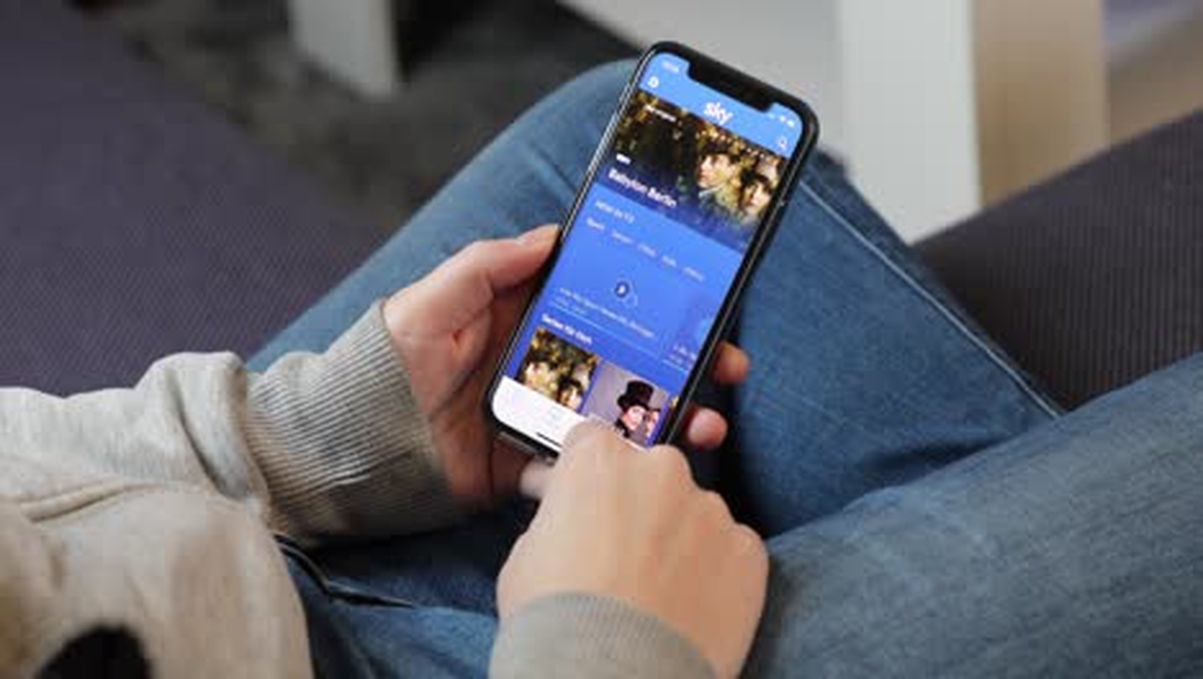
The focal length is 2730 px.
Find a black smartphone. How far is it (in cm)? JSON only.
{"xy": [651, 255], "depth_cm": 92.6}
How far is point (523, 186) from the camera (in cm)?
101.1
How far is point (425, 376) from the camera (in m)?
0.913
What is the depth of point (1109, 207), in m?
1.059
